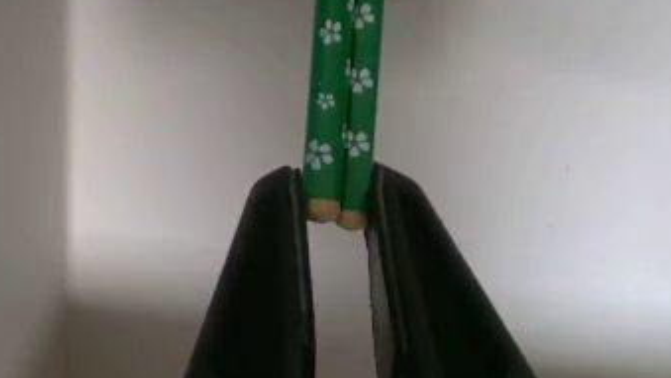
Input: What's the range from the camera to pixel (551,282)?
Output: 23.3 cm
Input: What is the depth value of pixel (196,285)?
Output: 23.3 cm
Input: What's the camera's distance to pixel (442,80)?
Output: 21.1 cm
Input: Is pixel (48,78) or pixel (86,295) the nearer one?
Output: Pixel (48,78)
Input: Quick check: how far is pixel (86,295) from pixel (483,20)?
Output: 16.9 cm
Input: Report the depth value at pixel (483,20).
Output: 20.5 cm
